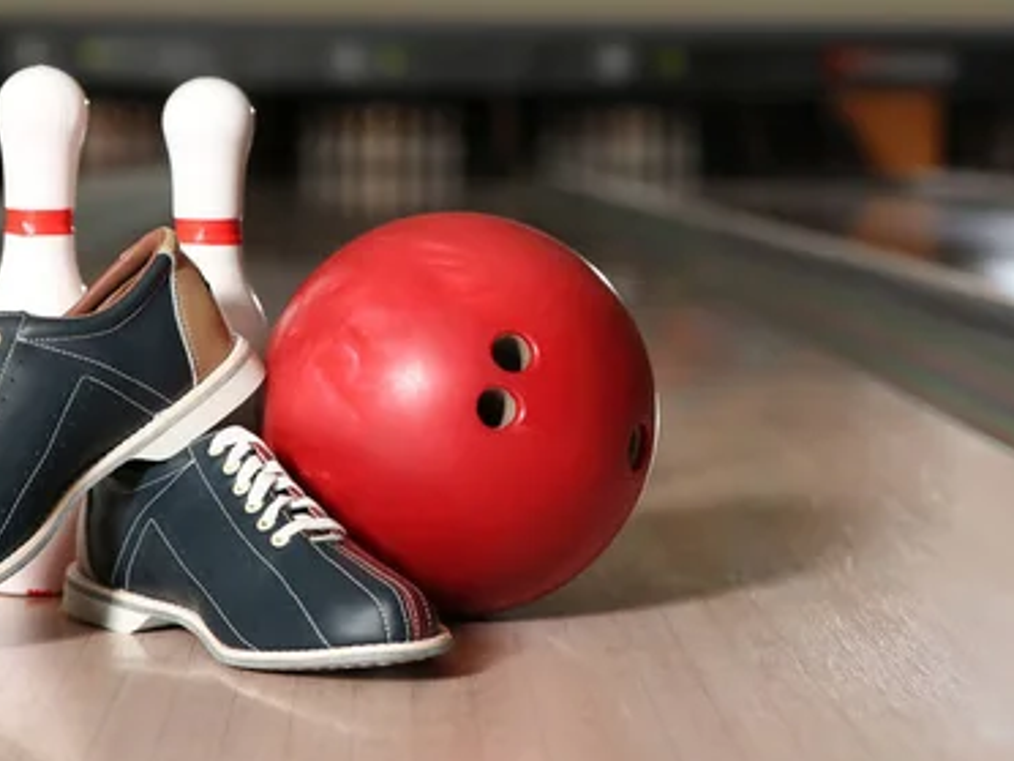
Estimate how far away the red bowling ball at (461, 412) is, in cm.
177.7
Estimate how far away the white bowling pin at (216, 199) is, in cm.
191.8
